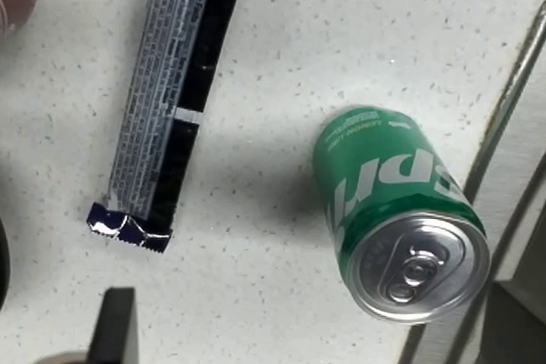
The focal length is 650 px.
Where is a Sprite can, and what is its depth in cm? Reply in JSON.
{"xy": [389, 190], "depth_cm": 24.7}
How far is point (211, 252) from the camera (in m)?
0.370
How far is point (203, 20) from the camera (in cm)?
28.8
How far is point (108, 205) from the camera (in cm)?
33.8
